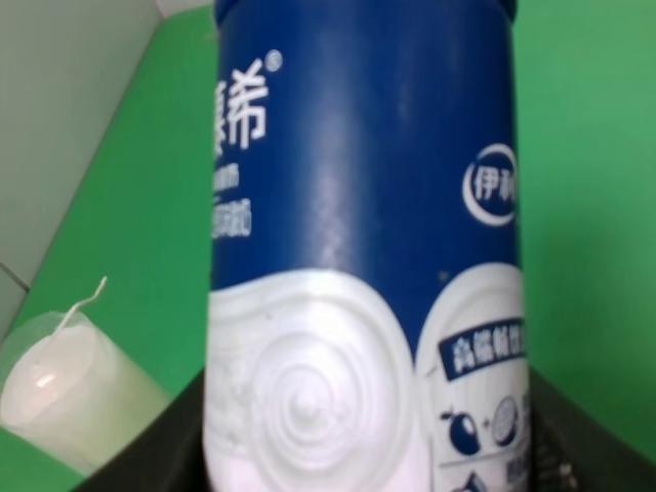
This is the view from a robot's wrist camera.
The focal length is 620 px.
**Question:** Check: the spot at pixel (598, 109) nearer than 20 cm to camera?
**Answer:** no

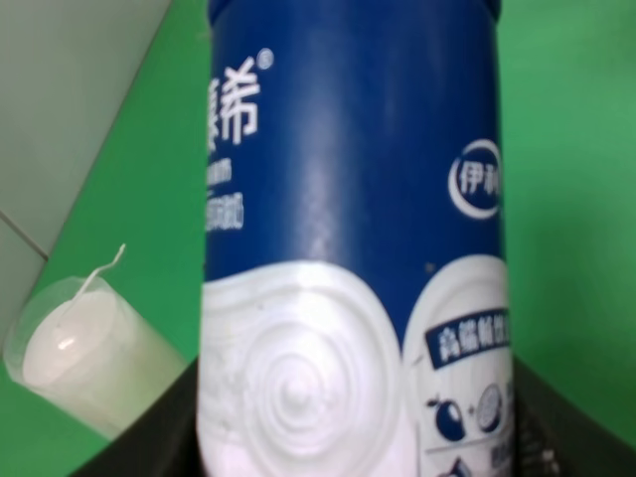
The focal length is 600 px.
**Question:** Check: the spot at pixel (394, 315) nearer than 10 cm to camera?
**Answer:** yes

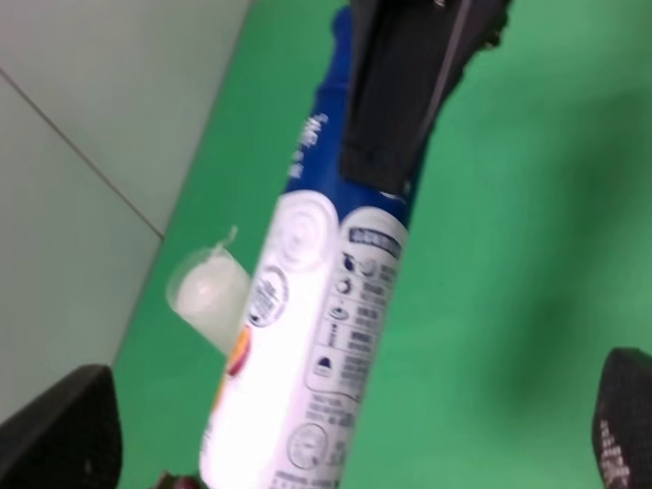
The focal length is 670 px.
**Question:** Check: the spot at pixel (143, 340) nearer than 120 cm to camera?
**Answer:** yes

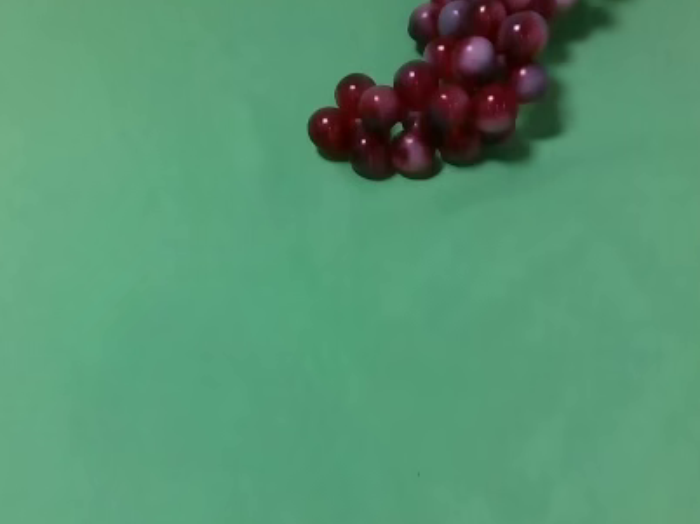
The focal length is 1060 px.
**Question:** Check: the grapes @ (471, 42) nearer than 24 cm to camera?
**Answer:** no

